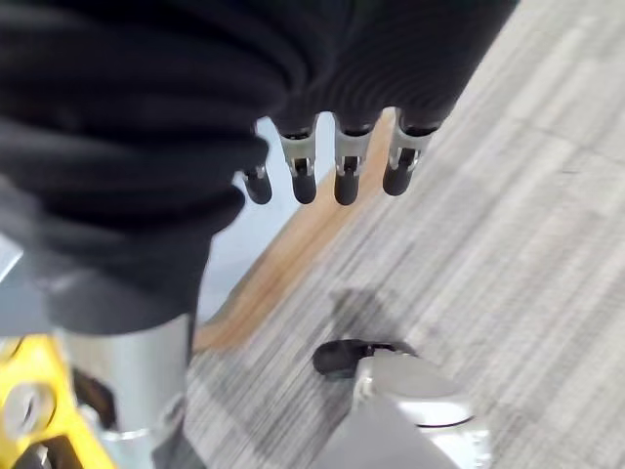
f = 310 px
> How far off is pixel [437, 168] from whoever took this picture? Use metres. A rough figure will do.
0.62 m
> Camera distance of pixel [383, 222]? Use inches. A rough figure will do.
25 in
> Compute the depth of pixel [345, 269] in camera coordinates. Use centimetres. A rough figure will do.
63 cm
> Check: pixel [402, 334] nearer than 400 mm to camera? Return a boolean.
false
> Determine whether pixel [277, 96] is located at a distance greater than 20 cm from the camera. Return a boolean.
false
